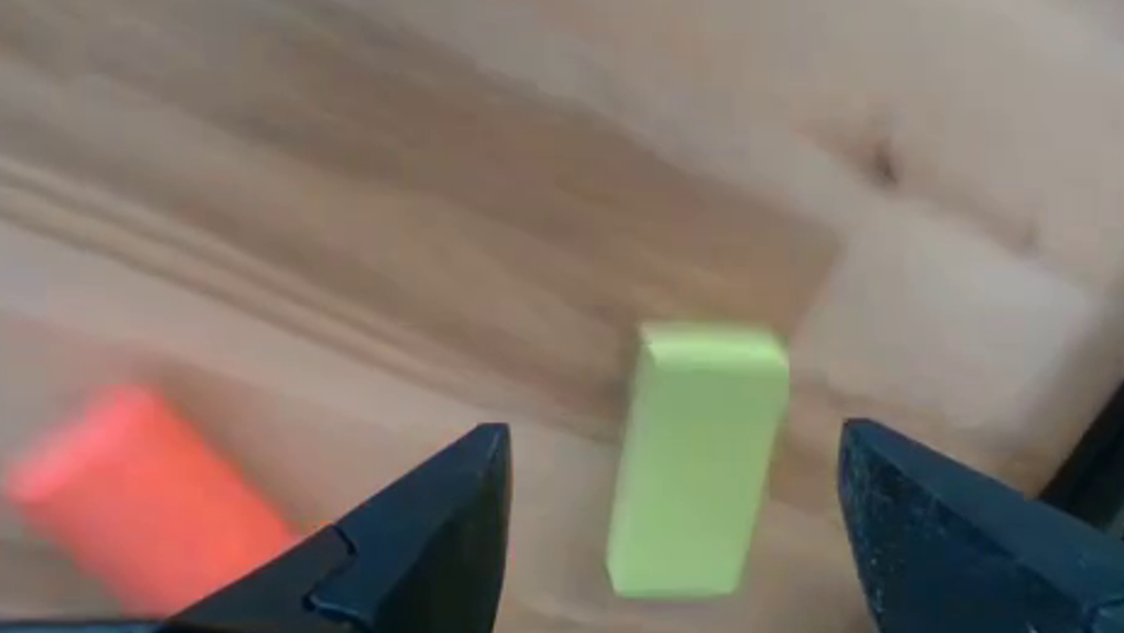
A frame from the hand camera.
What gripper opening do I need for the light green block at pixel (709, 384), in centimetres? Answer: 3.0 centimetres
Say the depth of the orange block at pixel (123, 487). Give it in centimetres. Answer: 15.2 centimetres
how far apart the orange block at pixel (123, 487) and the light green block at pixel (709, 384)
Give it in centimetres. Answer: 11.6 centimetres
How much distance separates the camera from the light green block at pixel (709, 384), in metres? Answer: 0.160 metres
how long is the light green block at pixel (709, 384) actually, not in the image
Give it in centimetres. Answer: 6.4 centimetres
